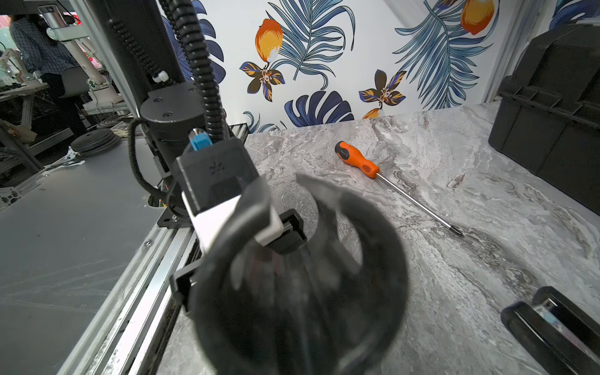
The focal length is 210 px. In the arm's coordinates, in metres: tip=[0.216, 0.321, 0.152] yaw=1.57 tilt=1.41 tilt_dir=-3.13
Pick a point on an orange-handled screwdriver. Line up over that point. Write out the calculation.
Orange-handled screwdriver: at (347, 151)
Going straight down, the gripper lands: below the picture
Offset right in the picture ≈ 0.102 m
Offset up in the picture ≈ 0.334 m
Picture right, in the arm's axes = (cos(yaw), sin(yaw)) = (cos(1.57), sin(1.57)) = (0.001, 1.000)
Picture up, in the arm's axes = (-sin(yaw), cos(yaw)) = (-1.000, 0.001)
Move = offset right × picture right + offset up × picture up = 0.102 × (0.001, 1.000) + 0.334 × (-1.000, 0.001) = (-0.334, 0.102) m
Goal = tip + move = (0.216, 0.321) + (-0.334, 0.102) = (-0.118, 0.423) m
Length of the move = √((-0.334)² + 0.102²) = 0.349 m
Lined up before moving (within 0.02 m)? 0.349 ≥ 0.02, so no
